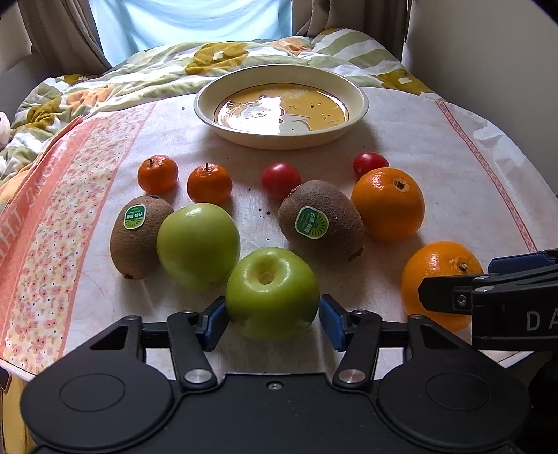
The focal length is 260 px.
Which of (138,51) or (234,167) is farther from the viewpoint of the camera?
(138,51)

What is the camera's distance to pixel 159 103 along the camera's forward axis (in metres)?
0.334

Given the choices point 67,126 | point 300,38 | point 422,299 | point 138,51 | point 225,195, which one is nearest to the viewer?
point 422,299

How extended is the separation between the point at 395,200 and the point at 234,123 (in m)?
0.201

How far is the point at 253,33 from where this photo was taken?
1123 mm

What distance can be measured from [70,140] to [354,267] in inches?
17.84

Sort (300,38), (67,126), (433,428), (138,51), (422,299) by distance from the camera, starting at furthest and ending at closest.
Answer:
(138,51)
(300,38)
(67,126)
(422,299)
(433,428)

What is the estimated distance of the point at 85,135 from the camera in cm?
31.0

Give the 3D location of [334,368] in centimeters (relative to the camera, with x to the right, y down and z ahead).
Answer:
(3.7, 7.7, 14.3)

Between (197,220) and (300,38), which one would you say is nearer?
(197,220)

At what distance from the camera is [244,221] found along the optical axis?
20.6 cm

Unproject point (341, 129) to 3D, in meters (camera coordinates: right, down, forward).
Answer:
(0.063, -0.105, 0.221)

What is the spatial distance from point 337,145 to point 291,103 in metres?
0.094

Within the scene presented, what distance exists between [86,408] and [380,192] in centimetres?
18.8

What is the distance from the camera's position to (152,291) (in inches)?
6.87

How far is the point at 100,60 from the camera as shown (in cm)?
99.0

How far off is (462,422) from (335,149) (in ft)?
0.842

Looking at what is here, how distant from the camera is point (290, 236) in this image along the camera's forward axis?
0.564ft

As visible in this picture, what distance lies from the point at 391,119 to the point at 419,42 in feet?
3.784

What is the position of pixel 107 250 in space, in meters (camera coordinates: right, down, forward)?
(-0.147, 0.007, 0.195)

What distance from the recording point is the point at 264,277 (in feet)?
0.437

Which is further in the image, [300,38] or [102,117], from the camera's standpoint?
[300,38]

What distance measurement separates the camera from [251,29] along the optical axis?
110.6 cm
